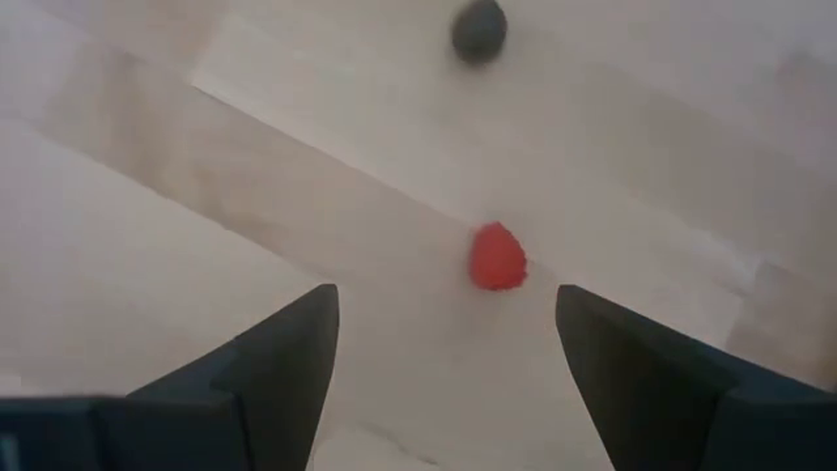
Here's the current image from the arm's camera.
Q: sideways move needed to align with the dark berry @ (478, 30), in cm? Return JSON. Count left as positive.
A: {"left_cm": -1.6}
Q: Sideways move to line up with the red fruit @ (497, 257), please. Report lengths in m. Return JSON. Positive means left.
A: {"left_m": -0.022}
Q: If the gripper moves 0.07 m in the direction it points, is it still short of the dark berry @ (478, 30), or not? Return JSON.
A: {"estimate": true}
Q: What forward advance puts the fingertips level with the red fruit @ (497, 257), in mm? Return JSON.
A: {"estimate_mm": 64}
